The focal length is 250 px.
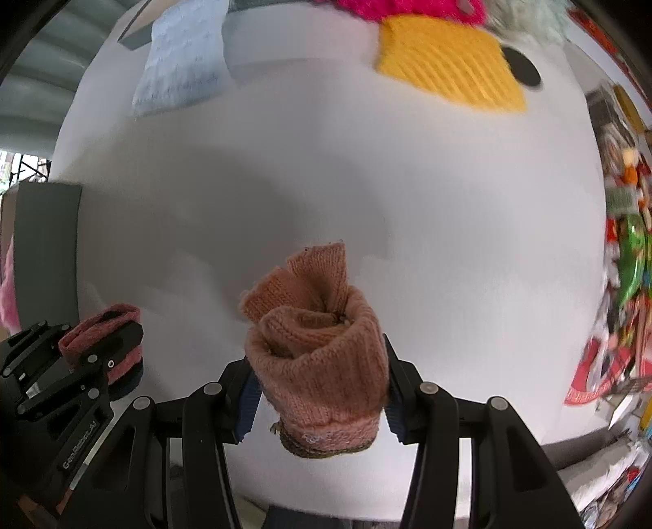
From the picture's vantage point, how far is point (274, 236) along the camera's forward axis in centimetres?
15.2

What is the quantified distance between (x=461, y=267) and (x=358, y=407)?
0.370ft

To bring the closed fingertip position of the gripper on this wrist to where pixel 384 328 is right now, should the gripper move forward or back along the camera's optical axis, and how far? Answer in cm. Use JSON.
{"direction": "forward", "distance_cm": 2.3}

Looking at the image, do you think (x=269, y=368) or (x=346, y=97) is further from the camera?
(x=346, y=97)

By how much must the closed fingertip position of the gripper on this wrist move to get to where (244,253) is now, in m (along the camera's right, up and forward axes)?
(-0.050, 0.052, 0.026)

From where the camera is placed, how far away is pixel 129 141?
0.511 ft

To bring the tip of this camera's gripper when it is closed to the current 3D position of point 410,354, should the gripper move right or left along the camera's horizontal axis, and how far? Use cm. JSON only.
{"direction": "right", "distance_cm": 5.8}

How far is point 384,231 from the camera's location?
0.145 meters

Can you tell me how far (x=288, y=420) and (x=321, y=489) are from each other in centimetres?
18.4

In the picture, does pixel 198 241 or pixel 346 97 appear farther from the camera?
pixel 198 241

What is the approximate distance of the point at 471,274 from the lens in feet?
0.465

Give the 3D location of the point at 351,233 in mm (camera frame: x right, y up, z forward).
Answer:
(18, 26, 147)

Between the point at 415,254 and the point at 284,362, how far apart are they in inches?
4.13

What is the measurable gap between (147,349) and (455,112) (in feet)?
1.017

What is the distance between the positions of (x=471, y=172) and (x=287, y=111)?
128mm

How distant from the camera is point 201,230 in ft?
0.514

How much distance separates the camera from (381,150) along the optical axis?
0.138 metres

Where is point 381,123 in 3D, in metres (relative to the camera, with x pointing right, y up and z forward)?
(0.039, 0.099, 0.135)

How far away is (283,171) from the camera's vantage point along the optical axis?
0.479 feet

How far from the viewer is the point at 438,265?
0.471 feet

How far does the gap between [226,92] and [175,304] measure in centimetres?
16.3

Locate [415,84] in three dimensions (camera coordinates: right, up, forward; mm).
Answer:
(64, 130, 123)

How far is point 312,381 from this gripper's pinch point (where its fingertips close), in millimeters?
55

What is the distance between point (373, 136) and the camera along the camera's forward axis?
137 millimetres
